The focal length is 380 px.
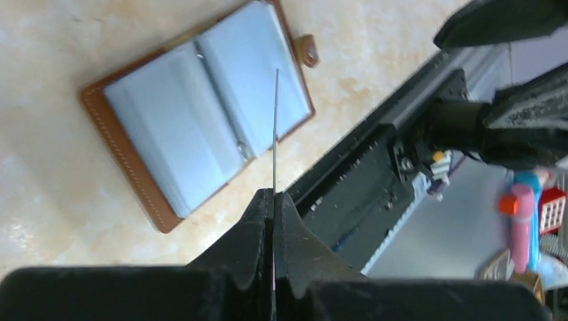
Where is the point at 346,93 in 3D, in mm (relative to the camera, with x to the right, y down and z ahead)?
(59, -64, 364)

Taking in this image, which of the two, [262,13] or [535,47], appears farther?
[535,47]

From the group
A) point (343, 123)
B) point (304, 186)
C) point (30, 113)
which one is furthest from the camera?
point (343, 123)

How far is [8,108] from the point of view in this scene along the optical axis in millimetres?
177

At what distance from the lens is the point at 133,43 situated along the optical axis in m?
0.21

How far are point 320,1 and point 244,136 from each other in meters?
0.14

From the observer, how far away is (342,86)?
1.174 feet

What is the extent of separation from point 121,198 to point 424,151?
35.7 centimetres

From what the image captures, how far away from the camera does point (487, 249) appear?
0.73m

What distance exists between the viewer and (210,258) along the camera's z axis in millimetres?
81

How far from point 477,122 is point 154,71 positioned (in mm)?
358

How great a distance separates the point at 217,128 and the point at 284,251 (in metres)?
0.18

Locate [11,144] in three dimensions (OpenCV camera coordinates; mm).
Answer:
(-133, -8, 180)

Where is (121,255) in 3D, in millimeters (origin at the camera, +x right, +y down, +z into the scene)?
(-99, 58, 229)

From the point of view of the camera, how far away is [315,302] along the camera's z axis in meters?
0.03

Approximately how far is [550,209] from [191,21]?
874 millimetres

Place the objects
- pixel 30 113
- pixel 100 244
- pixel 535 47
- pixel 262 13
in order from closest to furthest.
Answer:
pixel 30 113 → pixel 100 244 → pixel 262 13 → pixel 535 47

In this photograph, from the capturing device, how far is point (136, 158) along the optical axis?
0.22 meters

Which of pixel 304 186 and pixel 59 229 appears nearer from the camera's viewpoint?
pixel 59 229

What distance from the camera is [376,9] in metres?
0.38

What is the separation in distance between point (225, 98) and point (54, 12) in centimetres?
10.8

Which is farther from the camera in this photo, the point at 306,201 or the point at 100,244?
the point at 306,201

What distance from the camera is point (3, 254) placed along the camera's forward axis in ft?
0.61
